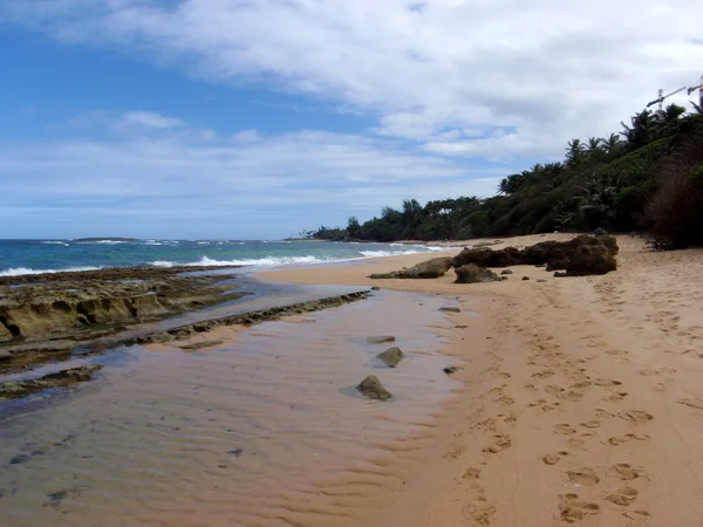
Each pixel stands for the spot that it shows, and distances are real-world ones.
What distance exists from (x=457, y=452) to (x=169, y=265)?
32281 millimetres

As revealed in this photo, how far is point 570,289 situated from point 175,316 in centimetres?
958

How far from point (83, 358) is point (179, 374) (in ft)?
7.54

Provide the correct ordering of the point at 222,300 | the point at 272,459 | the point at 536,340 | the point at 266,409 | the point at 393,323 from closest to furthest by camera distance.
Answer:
the point at 272,459 < the point at 266,409 < the point at 536,340 < the point at 393,323 < the point at 222,300

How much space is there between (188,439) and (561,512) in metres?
3.08

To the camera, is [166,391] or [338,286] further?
[338,286]

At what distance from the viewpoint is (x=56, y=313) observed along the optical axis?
1047 centimetres

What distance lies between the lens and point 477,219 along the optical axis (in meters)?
65.2

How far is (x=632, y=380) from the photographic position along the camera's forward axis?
183 inches

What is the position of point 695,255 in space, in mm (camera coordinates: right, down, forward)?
(9788, -217, 13406)

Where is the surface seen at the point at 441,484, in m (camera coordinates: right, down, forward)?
(0.61, 1.51, 3.23)

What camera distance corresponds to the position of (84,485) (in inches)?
136

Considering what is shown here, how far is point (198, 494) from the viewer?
329cm

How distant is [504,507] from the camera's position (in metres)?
2.82

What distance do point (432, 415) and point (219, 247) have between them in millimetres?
65443

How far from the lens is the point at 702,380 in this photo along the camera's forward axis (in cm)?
434

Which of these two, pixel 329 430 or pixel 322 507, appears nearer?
pixel 322 507

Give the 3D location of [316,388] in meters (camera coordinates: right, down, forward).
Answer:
(-0.41, 1.47, 5.55)

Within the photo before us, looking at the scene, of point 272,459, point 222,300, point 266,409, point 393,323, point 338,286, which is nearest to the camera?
point 272,459

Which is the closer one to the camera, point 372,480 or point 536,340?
point 372,480

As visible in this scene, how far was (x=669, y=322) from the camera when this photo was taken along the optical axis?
21.0 feet

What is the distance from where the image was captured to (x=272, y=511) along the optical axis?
10.1 ft

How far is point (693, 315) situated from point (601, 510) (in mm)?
5095
